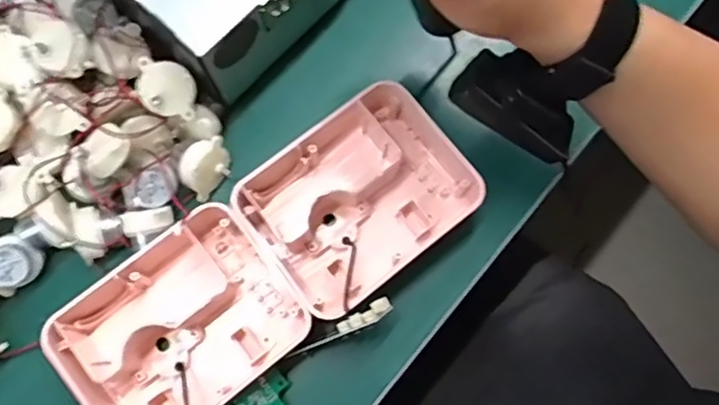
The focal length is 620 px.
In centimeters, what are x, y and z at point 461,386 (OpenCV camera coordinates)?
(8.3, 15.0, 50.8)

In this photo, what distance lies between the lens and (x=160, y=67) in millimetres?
368

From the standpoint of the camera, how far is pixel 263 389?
1.198 feet

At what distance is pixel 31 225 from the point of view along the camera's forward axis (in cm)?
38.0

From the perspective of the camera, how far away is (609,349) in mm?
507

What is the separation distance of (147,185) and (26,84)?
9.1 centimetres

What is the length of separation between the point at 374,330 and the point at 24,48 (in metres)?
0.269

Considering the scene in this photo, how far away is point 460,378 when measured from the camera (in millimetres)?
512

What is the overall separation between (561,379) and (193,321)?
0.969 feet

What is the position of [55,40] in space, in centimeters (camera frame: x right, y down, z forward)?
(-17.8, -9.4, 36.3)

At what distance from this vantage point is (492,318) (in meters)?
0.532

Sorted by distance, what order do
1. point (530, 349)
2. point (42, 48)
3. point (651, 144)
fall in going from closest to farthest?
point (651, 144) → point (42, 48) → point (530, 349)

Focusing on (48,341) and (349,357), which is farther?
(349,357)

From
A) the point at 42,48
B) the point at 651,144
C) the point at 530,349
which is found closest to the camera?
the point at 651,144

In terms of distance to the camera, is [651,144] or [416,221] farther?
[416,221]

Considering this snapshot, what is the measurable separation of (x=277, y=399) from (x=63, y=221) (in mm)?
167

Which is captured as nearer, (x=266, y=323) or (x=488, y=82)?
(x=488, y=82)

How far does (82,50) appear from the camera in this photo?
1.201ft

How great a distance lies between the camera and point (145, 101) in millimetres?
370

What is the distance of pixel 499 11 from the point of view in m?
0.266

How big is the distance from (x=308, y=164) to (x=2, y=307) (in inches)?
8.20

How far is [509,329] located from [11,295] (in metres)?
0.374

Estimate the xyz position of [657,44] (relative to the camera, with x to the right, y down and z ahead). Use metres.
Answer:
(0.139, -0.074, 0.290)
